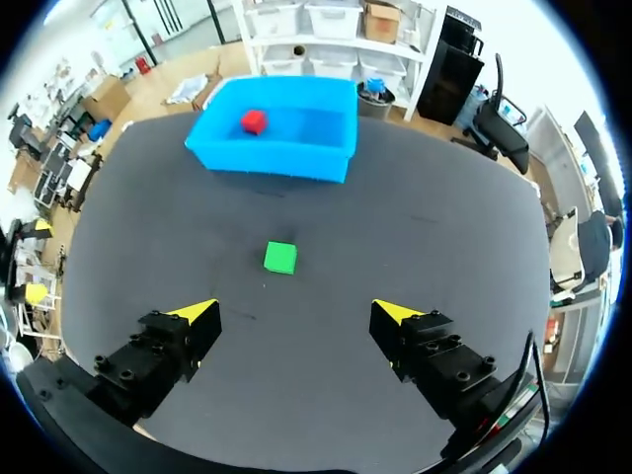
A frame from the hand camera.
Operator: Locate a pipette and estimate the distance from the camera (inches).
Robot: I don't see a pipette.
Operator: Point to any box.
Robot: (x=272, y=158)
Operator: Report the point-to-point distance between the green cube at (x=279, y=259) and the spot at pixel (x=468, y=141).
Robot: Around 65.9 inches
